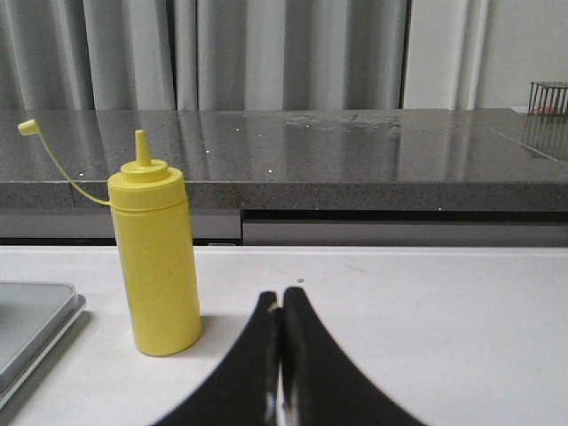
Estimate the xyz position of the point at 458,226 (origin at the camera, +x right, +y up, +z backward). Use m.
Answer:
(0.242, -0.033, -0.599)

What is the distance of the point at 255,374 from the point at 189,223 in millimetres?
322

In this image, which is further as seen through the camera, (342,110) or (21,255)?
(342,110)

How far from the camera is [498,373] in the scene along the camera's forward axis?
1.237ft

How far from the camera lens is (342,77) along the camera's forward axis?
1140 mm

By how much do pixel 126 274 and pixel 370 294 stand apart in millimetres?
264

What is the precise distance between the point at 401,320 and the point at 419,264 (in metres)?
0.13

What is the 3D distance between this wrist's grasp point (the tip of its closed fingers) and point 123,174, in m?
0.28

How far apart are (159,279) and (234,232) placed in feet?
0.85

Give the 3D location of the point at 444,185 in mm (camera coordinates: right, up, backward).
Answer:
(208, 23, -560)

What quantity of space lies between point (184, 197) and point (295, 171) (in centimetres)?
26.8

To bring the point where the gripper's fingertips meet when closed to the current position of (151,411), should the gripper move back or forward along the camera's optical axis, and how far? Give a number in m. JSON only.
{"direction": "forward", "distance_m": 0.228}

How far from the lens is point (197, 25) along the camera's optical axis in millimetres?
1110

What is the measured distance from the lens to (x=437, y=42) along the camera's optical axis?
108.2 cm

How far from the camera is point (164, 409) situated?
0.35 meters

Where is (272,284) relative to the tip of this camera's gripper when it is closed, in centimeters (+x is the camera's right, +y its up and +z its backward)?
(-1.3, -6.5, -40.1)

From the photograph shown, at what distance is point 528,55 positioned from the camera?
3.542 feet

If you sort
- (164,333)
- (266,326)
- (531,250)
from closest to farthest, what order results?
(266,326) → (164,333) → (531,250)

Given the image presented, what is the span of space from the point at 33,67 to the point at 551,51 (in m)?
1.31

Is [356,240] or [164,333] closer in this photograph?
[164,333]

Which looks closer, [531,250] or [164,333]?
[164,333]

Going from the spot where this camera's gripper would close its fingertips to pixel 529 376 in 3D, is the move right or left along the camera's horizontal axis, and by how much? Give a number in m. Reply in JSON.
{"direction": "right", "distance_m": 0.207}

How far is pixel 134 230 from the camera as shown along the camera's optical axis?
0.35 meters

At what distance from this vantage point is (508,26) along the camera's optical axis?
3.469ft

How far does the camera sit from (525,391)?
35.7 centimetres

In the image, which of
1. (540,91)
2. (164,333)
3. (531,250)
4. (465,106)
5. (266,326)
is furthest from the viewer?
(465,106)

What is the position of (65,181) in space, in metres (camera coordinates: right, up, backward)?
(-0.288, 0.028, -0.587)
